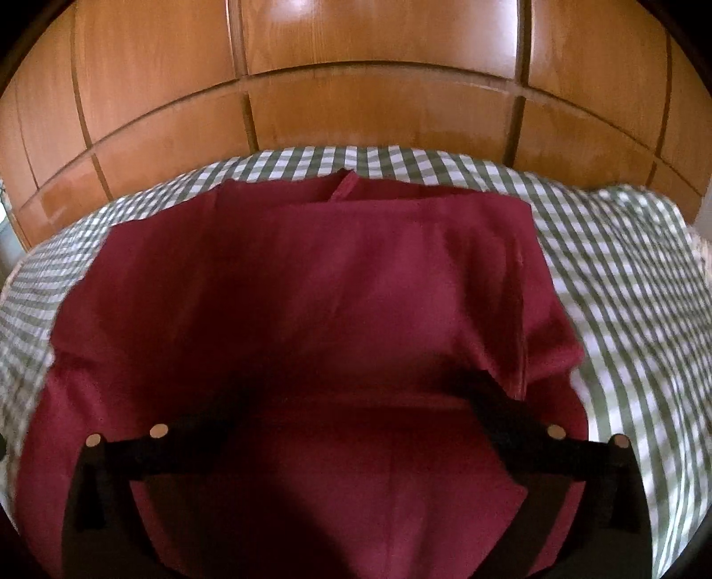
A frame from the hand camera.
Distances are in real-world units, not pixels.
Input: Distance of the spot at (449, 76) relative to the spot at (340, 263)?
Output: 31.9 centimetres
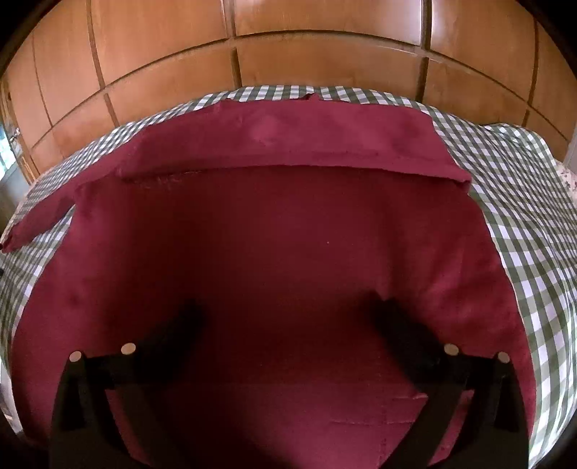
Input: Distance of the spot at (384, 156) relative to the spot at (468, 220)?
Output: 8.2 centimetres
